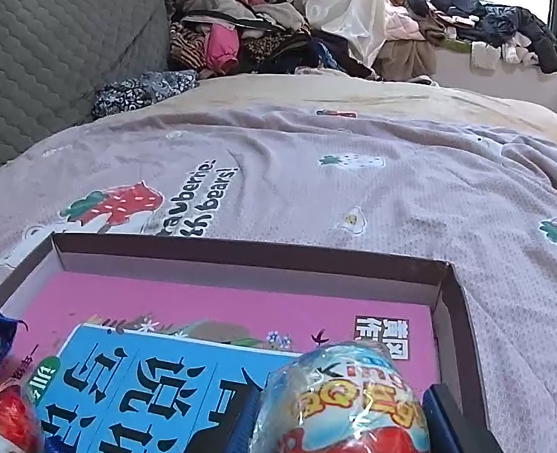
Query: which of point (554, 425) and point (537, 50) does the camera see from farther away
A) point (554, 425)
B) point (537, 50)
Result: B
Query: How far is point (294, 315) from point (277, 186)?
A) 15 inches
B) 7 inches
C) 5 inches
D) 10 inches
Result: B
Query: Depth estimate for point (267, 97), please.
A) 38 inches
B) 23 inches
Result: A
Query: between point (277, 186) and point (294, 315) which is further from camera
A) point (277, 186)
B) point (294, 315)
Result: A
